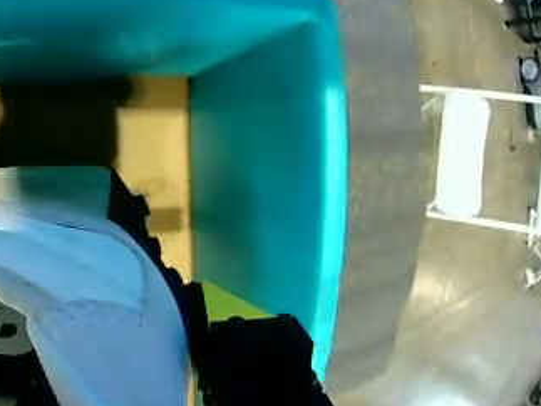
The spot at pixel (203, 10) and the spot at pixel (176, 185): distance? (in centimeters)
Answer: Roughly 14.7cm in a straight line.
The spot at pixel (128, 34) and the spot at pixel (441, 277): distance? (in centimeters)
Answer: Roughly 211.1cm in a straight line.
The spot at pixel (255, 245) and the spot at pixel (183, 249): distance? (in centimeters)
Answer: Roughly 9.4cm in a straight line.
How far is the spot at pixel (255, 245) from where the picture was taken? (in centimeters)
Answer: Around 15.2cm.
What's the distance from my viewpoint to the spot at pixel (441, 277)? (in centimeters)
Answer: Looks like 186.0cm.
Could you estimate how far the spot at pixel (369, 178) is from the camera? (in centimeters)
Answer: Its depth is about 31.0cm.
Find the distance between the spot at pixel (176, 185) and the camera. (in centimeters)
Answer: 21.9cm.
